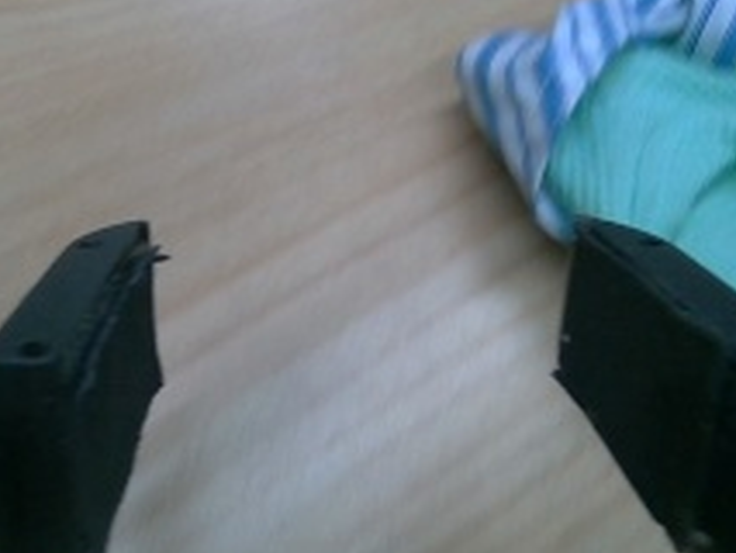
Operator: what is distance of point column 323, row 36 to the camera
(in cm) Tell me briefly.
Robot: Roughly 18.3 cm.
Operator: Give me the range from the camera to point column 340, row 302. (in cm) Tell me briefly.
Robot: Estimated at 15.0 cm.
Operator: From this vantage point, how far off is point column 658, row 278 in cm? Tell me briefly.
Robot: Point column 658, row 278 sits about 8.2 cm away.
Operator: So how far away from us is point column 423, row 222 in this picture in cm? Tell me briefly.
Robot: I'd say 16.1 cm.
